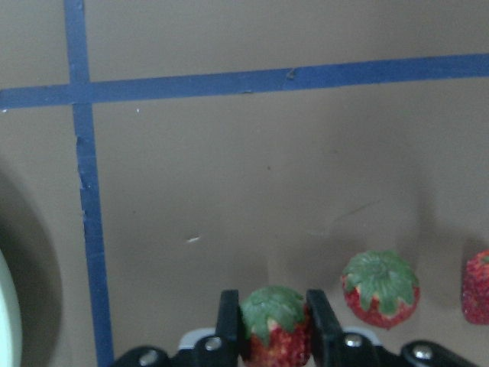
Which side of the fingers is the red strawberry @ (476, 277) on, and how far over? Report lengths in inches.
Right: 3.3 in
